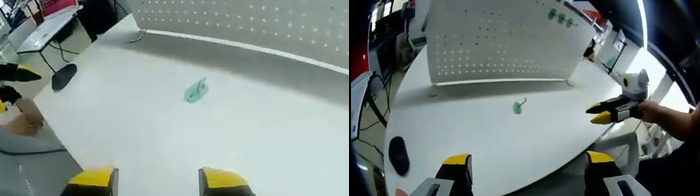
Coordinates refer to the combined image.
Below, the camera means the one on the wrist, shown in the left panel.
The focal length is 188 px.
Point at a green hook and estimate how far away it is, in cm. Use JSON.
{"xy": [196, 91], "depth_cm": 32.4}
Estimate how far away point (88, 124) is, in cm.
36.0
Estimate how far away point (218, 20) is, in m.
0.366
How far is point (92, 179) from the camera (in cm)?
8.8
